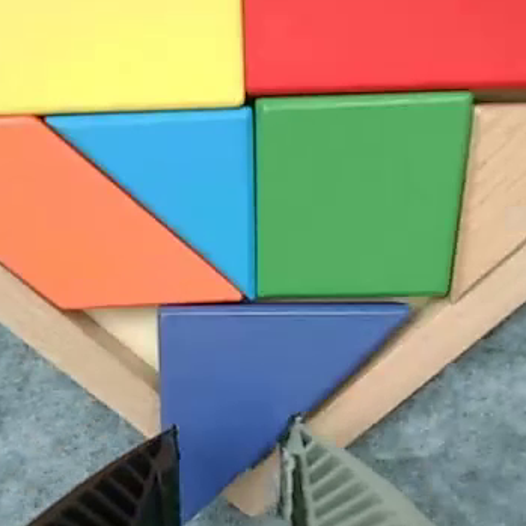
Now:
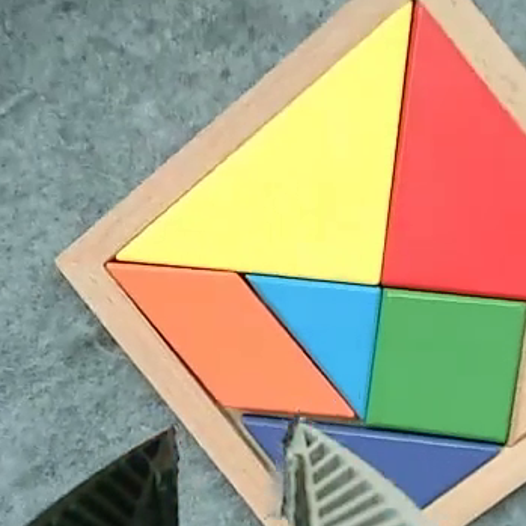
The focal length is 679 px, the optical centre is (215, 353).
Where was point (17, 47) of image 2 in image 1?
out of view
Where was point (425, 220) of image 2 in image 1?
out of view
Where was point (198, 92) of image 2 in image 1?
out of view
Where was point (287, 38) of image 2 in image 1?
out of view
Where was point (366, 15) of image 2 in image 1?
out of view
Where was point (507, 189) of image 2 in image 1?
out of view
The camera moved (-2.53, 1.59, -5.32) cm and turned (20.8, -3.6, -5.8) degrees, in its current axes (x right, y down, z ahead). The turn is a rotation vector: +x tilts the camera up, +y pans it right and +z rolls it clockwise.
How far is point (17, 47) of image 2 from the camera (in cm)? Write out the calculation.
Match in image 1: out of view, so can't triangulate
Estimated depth ~ 18.5 cm
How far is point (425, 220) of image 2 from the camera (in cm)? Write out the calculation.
Match in image 1: out of view, so can't triangulate
Estimated depth ~ 16.8 cm
